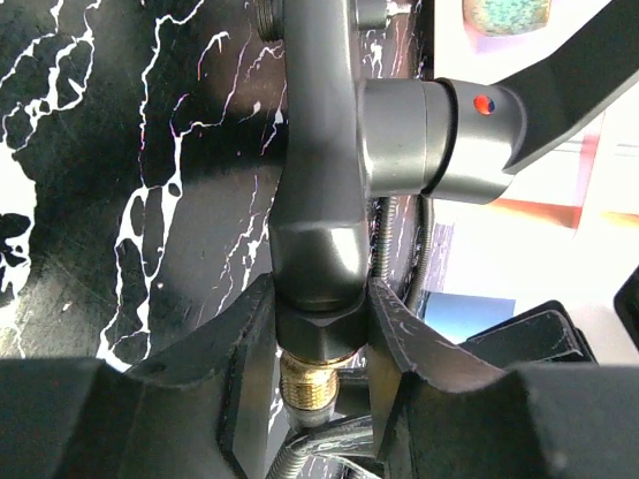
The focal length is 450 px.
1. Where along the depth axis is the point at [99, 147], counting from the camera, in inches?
Approx. 5.6 in.
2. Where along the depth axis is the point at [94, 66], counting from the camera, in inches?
Approx. 5.3 in.
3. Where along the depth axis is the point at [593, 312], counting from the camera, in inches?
Approx. 8.0 in.
